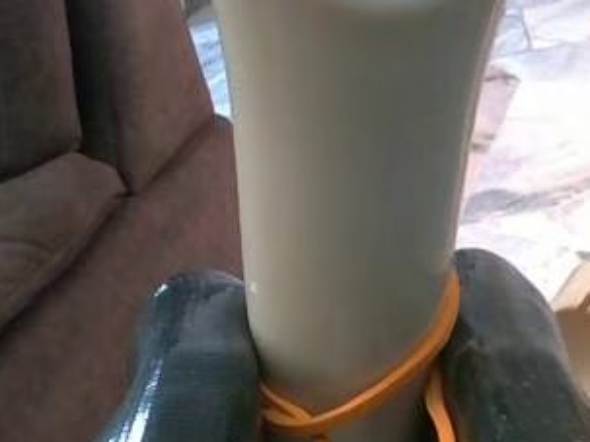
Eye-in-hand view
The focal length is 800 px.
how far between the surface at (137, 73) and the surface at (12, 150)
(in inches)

~6.5 inches

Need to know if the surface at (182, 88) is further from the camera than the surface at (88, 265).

yep

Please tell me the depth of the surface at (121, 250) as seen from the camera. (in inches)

~33.5 inches

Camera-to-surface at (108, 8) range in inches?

~33.8 inches

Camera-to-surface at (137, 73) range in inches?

~34.8 inches

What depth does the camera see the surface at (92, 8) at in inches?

~33.5 inches

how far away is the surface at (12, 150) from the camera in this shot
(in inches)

~31.8 inches

